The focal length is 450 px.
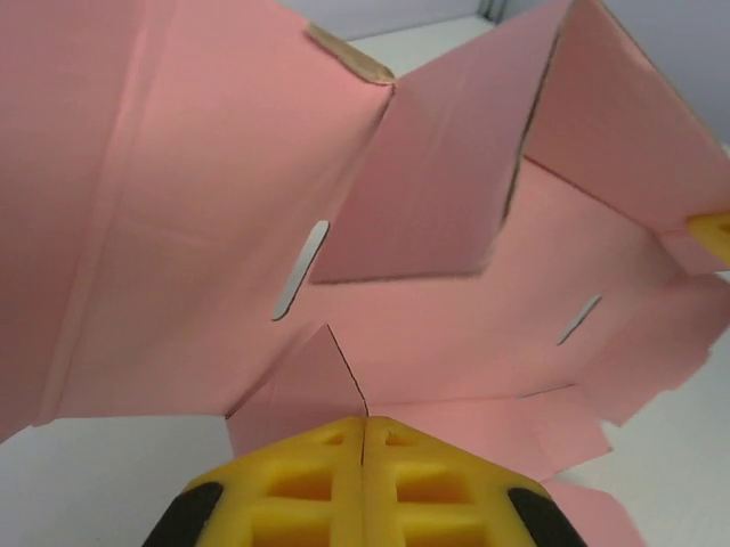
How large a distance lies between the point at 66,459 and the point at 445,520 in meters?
0.220

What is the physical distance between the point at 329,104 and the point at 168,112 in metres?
0.030

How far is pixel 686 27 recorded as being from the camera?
507mm

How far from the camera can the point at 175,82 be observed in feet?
0.243

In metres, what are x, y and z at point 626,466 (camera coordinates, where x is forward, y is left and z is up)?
(0.239, -0.144, -0.104)

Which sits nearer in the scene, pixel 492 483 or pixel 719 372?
pixel 492 483

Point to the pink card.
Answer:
(434,228)

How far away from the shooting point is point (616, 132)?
0.103m

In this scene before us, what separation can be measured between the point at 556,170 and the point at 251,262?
89 mm

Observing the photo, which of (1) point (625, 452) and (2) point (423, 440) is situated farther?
(1) point (625, 452)

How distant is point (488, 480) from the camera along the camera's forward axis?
0.213 ft

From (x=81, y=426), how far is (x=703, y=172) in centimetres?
26.9

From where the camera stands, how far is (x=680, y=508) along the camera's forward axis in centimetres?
22.8

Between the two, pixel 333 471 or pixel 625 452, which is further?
pixel 625 452

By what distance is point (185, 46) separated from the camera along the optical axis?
7.1 cm

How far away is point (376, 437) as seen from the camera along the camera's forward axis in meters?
0.079

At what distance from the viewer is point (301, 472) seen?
0.071 m

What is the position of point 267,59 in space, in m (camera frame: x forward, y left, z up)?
(0.078, 0.016, 0.037)
